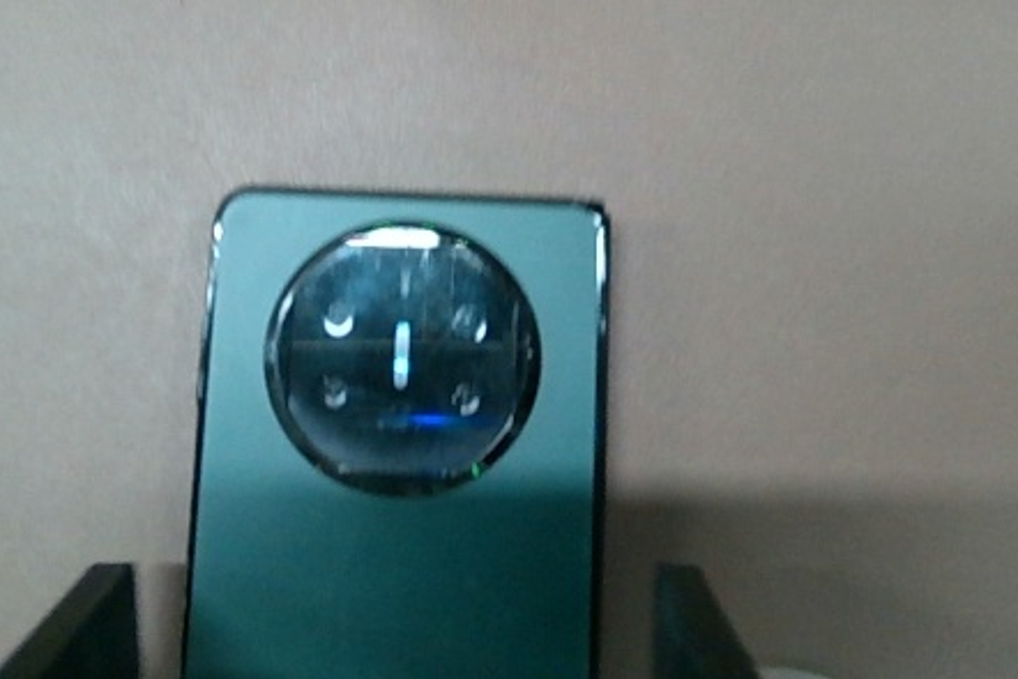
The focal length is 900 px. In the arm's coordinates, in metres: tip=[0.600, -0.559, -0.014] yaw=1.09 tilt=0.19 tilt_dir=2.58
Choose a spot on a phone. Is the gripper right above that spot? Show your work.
Phone: at (390, 624)
Going straight down, the gripper lands at: (395, 586)
Error right in the image ≈ 0.000 m
Error up in the image ≈ -0.002 m
Image right, in the arm's axes = (cos(yaw), sin(yaw)) = (cos(1.09), sin(1.09)) = (0.462, 0.887)
Image up, in the arm's axes = (-sin(yaw), cos(yaw)) = (-0.887, 0.462)
Move = error right × image right + error up × image up = 0.000 × (0.462, 0.887) + (-0.002) × (-0.887, 0.462) = (0.002, -0.001) m
Goal = tip + move = (0.600, -0.559) + (0.002, -0.001) = (0.602, -0.560) m
Length of the move = √(0.002² + (-0.001)²) = 0.002 m
Lined up (within 0.02 m)? 0.002 < 0.02, so yes
